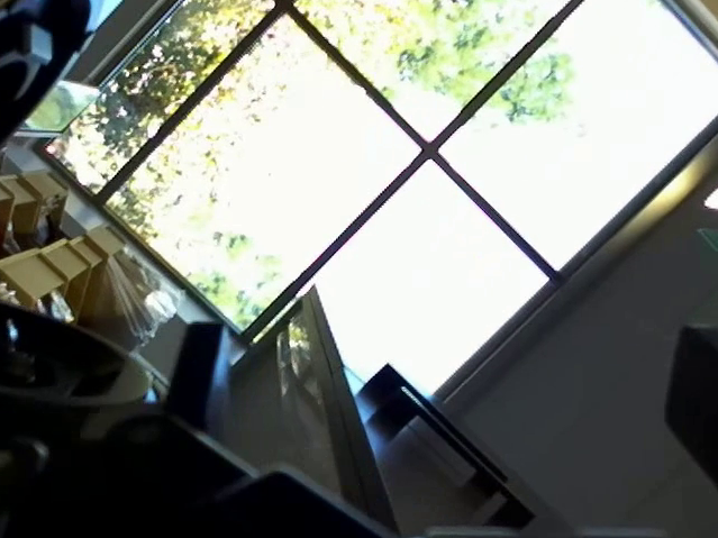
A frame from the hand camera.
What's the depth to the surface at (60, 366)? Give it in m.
0.27 m.

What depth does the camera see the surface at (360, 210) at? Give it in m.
4.19 m.

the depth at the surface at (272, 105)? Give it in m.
4.14 m.

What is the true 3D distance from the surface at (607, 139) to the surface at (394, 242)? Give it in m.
1.15 m.

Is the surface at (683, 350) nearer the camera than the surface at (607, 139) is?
Yes.

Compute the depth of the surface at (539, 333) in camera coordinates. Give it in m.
4.07 m.

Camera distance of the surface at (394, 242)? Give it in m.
4.20 m.

